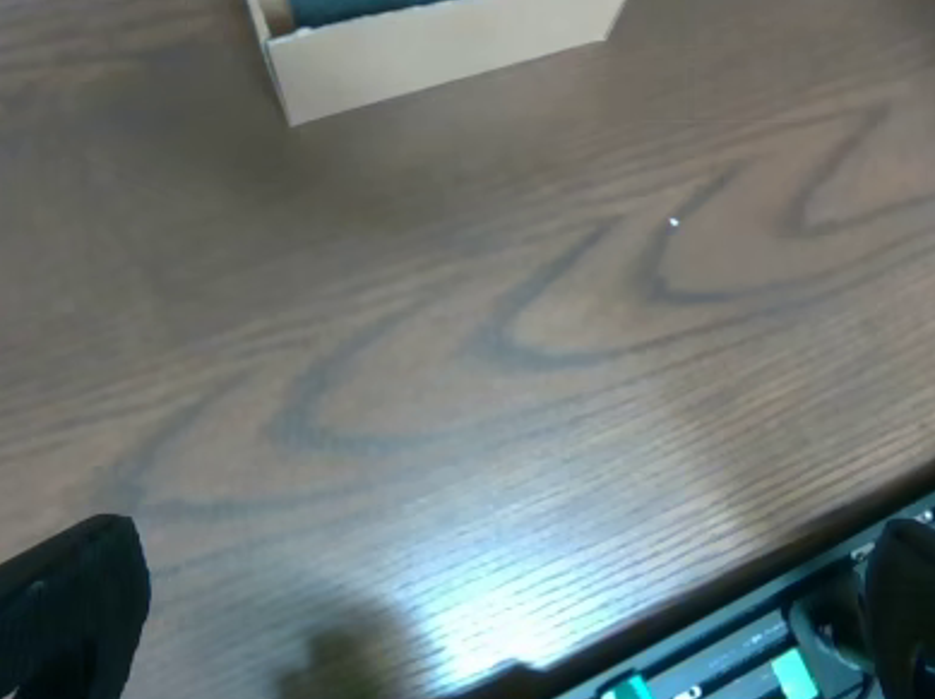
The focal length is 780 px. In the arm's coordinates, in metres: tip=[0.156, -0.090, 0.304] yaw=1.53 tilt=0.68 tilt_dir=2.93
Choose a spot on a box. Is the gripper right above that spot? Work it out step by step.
Box: at (366, 58)
Spot straight below the gripper: (410, 480)
Offset right in the image: about -0.030 m
Offset up in the image: about 0.200 m
Image right, in the arm's axes = (cos(yaw), sin(yaw)) = (cos(1.53), sin(1.53)) = (0.041, 0.999)
Image up, in the arm's axes = (-sin(yaw), cos(yaw)) = (-0.999, 0.041)
Move = offset right * image right + offset up * image up = -0.030 * (0.041, 0.999) + 0.200 * (-0.999, 0.041) = (-0.201, -0.022) m
New position = tip + move = (0.156, -0.090) + (-0.201, -0.022) = (-0.045, -0.112) m
Distance to move = sqrt((-0.201)^2 + (-0.022)^2) = 0.202 m
Lined up (within 0.02 m)? 0.202 >= 0.02, so no
